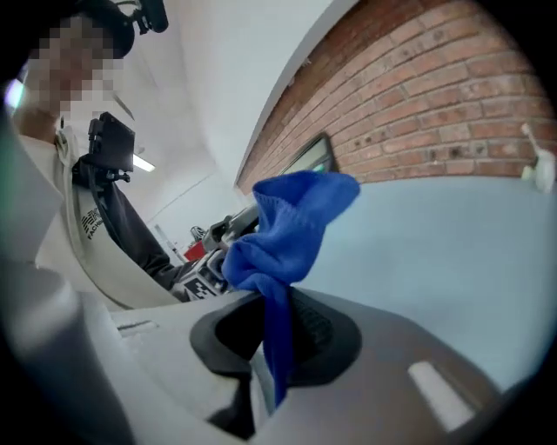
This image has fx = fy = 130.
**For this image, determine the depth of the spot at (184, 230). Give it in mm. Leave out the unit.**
3385

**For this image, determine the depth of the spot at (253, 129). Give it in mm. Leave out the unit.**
920

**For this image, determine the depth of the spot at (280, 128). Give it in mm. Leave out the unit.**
872

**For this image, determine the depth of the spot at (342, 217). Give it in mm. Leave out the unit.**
510

